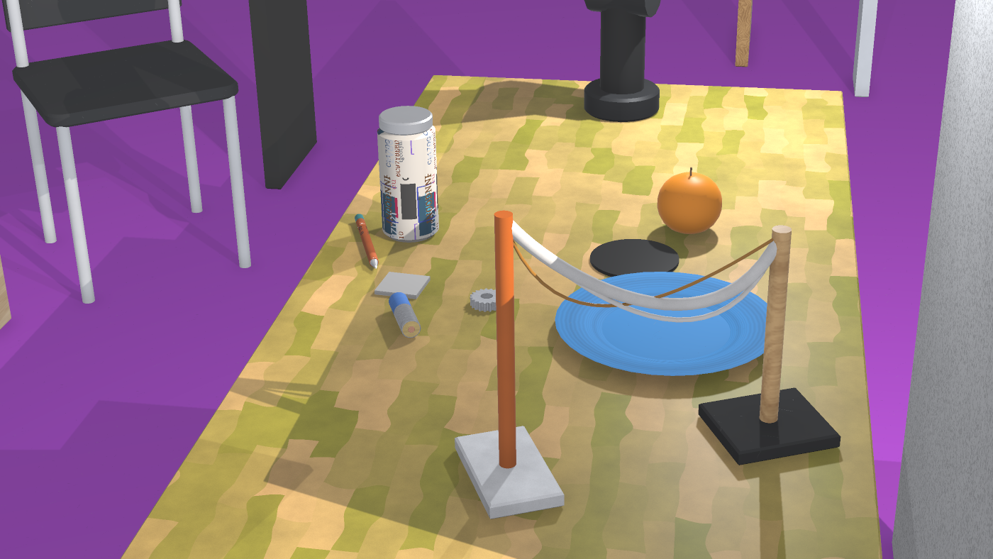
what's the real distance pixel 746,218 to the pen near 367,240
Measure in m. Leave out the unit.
0.47
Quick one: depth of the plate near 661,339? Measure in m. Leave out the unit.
1.61
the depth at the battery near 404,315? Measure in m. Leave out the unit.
1.63
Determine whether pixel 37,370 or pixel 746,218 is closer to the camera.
pixel 746,218
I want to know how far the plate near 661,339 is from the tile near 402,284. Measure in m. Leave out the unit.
0.31
